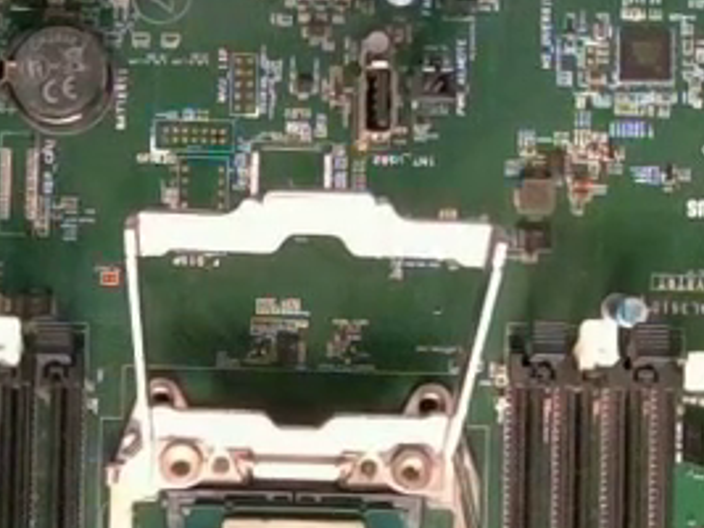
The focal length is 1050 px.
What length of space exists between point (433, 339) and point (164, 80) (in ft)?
0.26

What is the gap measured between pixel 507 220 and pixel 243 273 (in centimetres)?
5.6

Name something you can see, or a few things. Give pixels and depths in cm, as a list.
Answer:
- cpu cover [317, 212]: 16.6 cm

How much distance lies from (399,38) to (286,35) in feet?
0.08

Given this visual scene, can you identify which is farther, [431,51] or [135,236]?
[431,51]

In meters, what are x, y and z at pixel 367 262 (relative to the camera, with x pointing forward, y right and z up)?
(0.218, 0.003, 0.000)

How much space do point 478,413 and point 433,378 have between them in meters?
0.01

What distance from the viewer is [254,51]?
21.9 cm

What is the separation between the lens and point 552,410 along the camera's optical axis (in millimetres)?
216

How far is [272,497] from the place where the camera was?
0.21m

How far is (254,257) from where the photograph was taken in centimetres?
21.6

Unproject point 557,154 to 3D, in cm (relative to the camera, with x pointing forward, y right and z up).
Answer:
(22.3, 4.2, 2.3)

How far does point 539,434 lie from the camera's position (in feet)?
0.71

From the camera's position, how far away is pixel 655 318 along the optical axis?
0.22 meters

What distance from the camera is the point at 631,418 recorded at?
0.21 m

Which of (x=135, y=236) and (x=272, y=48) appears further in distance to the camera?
(x=272, y=48)

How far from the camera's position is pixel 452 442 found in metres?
0.20
